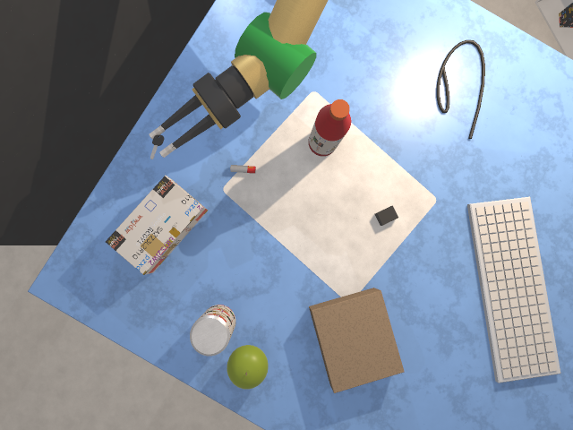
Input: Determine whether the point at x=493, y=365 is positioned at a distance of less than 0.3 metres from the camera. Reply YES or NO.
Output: NO.
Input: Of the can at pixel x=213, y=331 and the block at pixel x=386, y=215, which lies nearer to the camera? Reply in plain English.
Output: the can
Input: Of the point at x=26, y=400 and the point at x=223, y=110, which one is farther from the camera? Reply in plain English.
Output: That would be the point at x=26, y=400.
